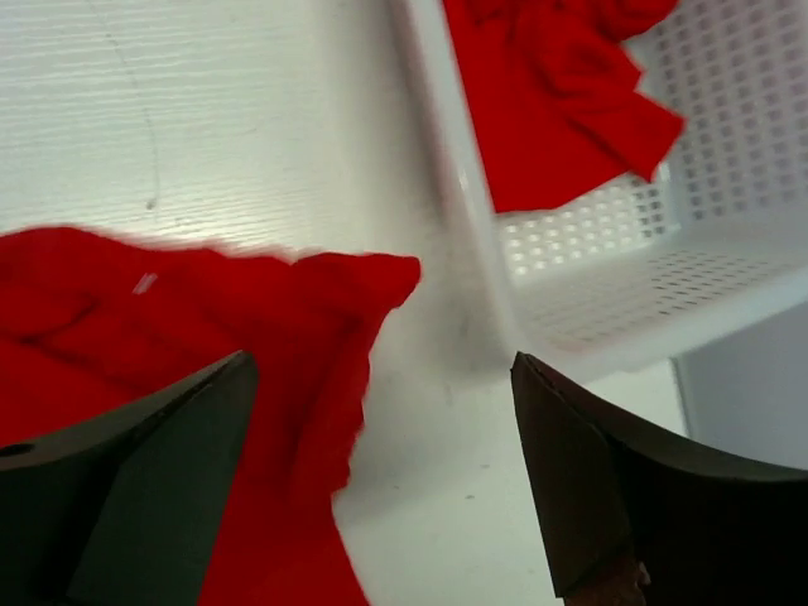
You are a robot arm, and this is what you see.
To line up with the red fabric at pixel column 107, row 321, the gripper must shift left.
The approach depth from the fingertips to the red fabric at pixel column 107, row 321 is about 67 millimetres.
